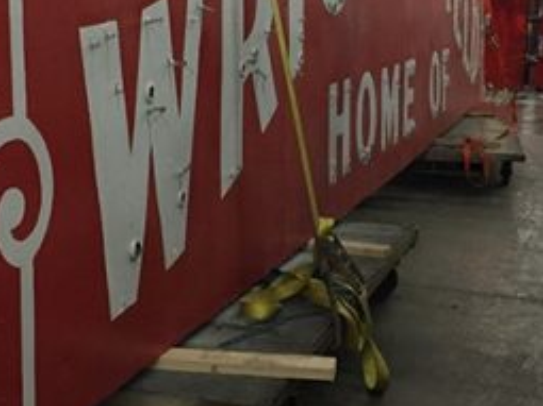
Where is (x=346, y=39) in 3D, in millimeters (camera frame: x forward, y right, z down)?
(4561, 342, -754)

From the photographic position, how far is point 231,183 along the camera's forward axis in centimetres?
334

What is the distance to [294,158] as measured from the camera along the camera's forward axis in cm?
396

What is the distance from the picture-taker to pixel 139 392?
2.78m

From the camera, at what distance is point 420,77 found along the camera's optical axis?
6331 millimetres

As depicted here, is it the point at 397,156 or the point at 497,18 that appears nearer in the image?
the point at 397,156

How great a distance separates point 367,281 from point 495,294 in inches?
53.1

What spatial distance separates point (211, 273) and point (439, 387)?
112cm

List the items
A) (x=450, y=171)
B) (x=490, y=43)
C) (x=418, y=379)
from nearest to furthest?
1. (x=418, y=379)
2. (x=450, y=171)
3. (x=490, y=43)

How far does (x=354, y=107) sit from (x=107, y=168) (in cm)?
248

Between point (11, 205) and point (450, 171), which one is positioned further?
point (450, 171)

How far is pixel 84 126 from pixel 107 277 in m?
0.42

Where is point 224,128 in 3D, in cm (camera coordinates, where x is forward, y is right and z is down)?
(321, -15, -24)

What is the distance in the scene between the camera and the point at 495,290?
509cm

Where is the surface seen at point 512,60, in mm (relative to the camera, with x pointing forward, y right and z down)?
(12232, 2961, -1758)

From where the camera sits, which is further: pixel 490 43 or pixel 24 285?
pixel 490 43

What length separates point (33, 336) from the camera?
222 cm

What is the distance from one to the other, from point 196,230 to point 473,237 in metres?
3.36

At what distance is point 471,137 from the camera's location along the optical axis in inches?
296

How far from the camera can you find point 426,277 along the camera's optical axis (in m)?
5.28

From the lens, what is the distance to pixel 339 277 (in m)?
3.66

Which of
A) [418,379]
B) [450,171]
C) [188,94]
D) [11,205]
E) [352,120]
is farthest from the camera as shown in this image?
[450,171]

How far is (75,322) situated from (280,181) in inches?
59.5
